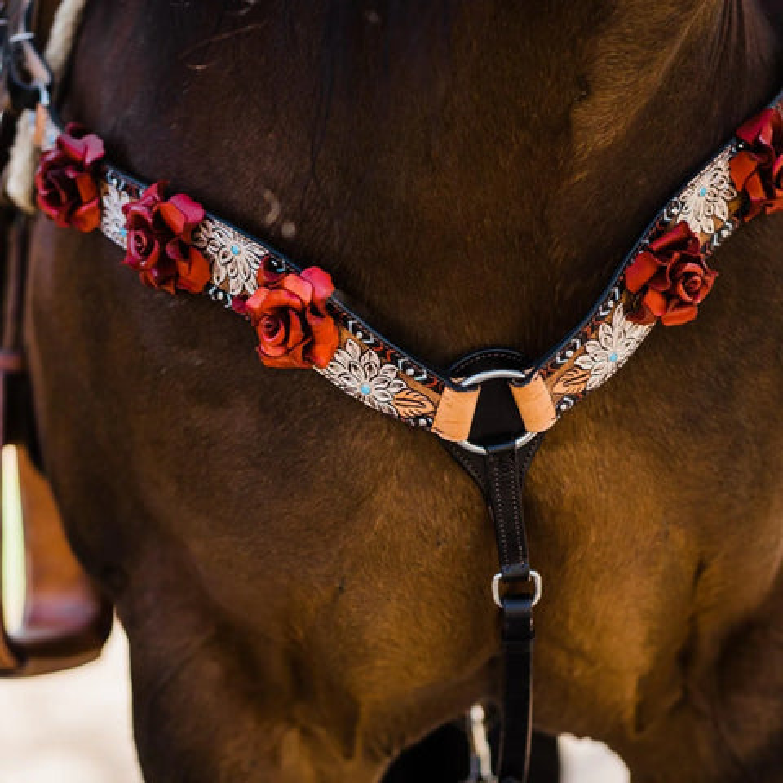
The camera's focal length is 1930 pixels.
- the red rose flower seen at (x=165, y=240), width
Measure in metres.
- 0.07 m.
- To grasp the metal ring seen at (x=493, y=377), what opening width is needed? Measure in metres.
- 0.06 m.
- Is the leather keeper loop seen at (x=455, y=413)'s width bigger than 0.05 m? Yes or no?
- No.
- What does the silver buckle seen at (x=535, y=588) measure across? Measure in metres.
- 0.04 m.
- What is the maximum extent of the leather keeper loop seen at (x=455, y=413)? Measure in metres.
- 0.04 m.
- How far does the metal ring seen at (x=493, y=377) sit from the leather keeper loop seen at (x=455, y=413)? Measure in metres.
- 0.04 m.
- How far is the silver buckle seen at (x=535, y=588) from the red rose flower seen at (x=165, y=240)? Measure in metres.
- 0.40 m.
